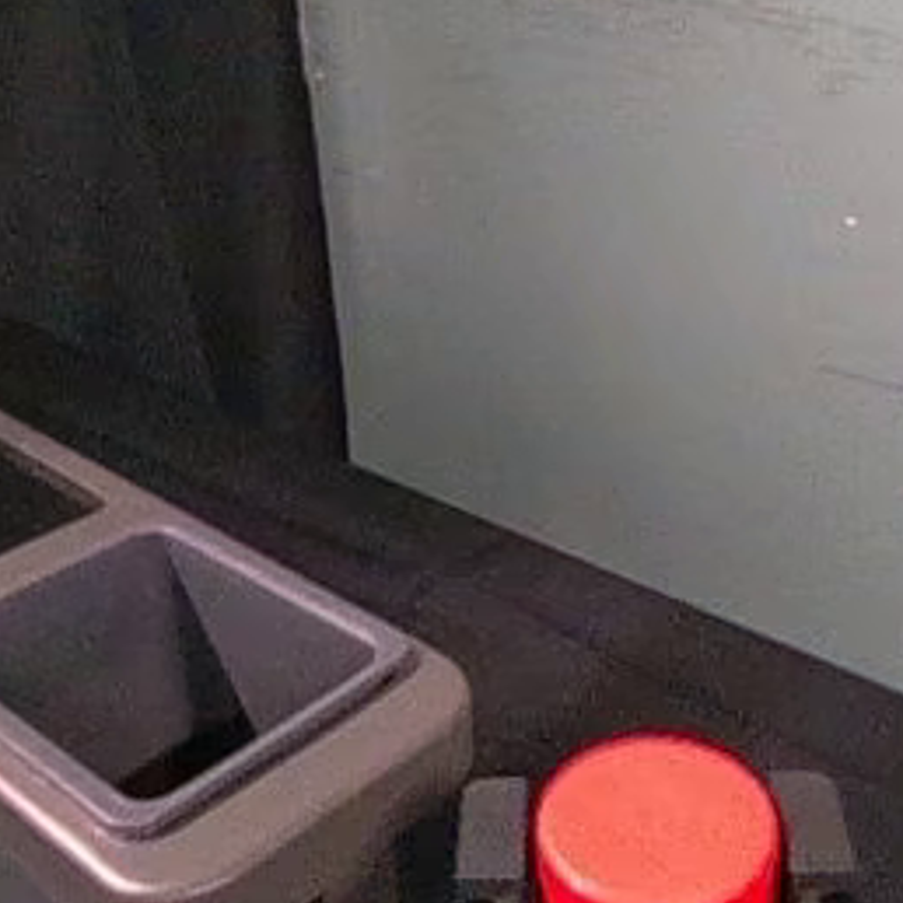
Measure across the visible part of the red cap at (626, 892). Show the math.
Physical size: about 2.4 cm
Edge pixels: (540, 892), (775, 892)
Size in the image = 775 - 540 = 235 px
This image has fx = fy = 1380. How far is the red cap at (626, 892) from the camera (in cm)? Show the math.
Distance from the camera = focal length * physical size / size in the image = 1380 * 2.4 / 235 = 14.1 cm
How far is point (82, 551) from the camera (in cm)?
23.3
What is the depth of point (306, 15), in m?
0.953
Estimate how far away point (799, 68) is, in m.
0.731
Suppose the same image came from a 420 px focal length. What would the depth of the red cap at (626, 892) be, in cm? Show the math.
Distance from the camera = focal length * physical size / size in the image = 420 * 2.4 / 235 = 4.3 cm
